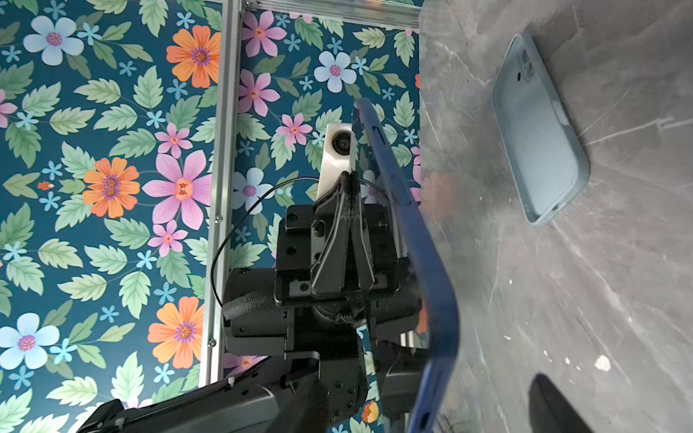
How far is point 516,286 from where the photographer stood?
0.29 metres

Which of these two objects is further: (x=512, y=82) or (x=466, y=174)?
(x=466, y=174)

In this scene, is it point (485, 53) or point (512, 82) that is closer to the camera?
point (512, 82)

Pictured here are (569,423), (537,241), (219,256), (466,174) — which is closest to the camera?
(569,423)

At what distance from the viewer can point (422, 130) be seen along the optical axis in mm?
658

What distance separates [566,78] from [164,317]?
77.3 centimetres

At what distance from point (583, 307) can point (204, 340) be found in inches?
26.17

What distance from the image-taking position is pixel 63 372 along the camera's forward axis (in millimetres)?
744

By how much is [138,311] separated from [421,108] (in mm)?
650

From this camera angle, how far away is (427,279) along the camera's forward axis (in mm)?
82

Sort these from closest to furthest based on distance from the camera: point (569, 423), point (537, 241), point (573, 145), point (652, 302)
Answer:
point (569, 423) → point (652, 302) → point (573, 145) → point (537, 241)

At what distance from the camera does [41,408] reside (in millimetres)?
742

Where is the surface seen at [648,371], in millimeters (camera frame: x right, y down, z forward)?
(160, 79, 155)

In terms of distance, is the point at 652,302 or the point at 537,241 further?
the point at 537,241

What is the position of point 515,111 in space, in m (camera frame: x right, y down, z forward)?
(0.158, -0.093, 0.289)

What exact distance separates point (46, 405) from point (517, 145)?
881 mm

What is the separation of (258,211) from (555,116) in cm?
62.8

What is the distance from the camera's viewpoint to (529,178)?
268mm

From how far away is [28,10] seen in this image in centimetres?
75.3

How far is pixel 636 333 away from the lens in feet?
0.53

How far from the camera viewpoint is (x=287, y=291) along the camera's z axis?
263 mm

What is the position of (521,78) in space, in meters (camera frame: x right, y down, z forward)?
(0.159, -0.118, 0.278)

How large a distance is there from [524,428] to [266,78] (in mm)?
735
